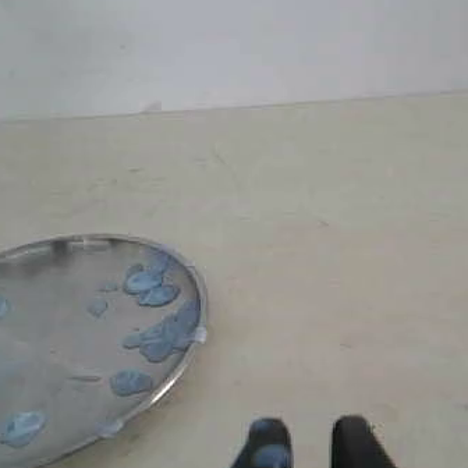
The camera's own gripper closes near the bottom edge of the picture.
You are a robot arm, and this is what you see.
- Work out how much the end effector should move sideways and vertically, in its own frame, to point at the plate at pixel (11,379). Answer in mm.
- The gripper should go 163mm left and 111mm down.
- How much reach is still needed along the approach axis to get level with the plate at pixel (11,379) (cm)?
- Approx. 23.6cm.
